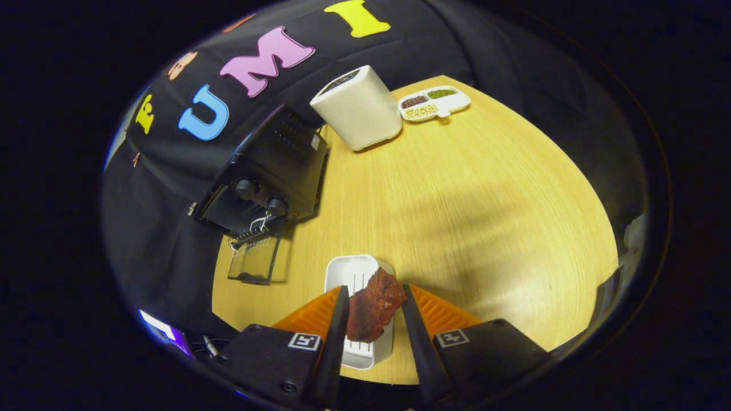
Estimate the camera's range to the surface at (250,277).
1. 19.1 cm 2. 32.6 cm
2. 32.6 cm
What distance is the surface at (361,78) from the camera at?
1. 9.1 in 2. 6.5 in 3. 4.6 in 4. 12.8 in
1. 9.1 in
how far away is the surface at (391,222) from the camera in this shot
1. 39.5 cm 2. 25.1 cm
2. 25.1 cm
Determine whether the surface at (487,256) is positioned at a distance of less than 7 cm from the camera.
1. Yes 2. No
2. No
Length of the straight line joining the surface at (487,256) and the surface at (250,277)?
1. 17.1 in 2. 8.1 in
1. 17.1 in
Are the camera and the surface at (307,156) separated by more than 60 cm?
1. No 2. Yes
1. No
